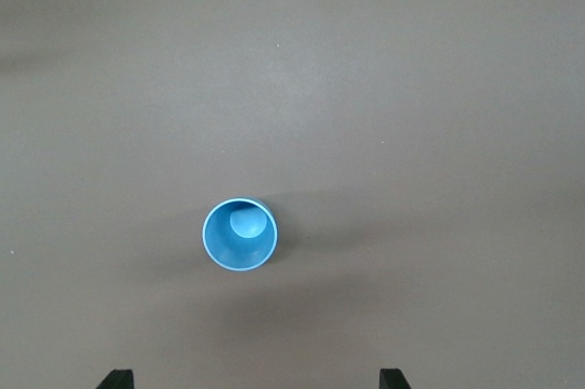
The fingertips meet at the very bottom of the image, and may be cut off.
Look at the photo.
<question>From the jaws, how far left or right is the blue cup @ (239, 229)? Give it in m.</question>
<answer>left 0.048 meters</answer>
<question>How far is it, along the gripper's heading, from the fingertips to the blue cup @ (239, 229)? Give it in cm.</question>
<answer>approximately 38.1 centimeters</answer>
